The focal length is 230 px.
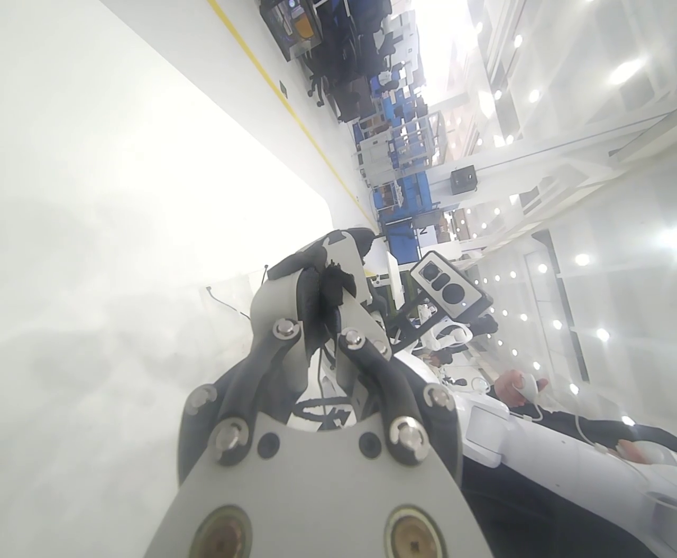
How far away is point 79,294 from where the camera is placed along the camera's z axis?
18.6 cm

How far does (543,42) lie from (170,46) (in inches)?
259.76

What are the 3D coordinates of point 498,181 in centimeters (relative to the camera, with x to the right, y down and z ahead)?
(370.6, -205.6, 505.8)

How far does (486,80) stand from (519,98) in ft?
2.604

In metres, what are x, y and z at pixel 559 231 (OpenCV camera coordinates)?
(5.064, -0.990, 5.113)

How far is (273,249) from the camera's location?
0.468 metres

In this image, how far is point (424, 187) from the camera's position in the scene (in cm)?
533.2

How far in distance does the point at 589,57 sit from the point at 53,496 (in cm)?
698.5

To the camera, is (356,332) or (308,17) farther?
(308,17)

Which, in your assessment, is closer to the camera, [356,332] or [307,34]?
[356,332]

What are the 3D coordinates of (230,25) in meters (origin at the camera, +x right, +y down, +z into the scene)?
(-0.664, -1.766, 1.654)

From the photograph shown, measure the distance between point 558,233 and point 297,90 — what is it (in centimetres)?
600.8

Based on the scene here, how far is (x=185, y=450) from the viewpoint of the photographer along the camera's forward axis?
62 mm

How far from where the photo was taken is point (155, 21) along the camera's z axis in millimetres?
1092

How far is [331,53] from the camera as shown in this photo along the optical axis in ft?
9.887

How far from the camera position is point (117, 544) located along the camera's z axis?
0.579 feet

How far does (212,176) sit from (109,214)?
16.7cm

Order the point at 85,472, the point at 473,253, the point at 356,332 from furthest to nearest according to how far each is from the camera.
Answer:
1. the point at 473,253
2. the point at 85,472
3. the point at 356,332

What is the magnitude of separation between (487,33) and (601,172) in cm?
360.7

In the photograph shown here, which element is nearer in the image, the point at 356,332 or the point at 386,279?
the point at 356,332

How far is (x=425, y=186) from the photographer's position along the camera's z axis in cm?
532.8

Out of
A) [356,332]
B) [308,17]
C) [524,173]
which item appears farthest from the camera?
[524,173]

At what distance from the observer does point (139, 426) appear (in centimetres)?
20.4
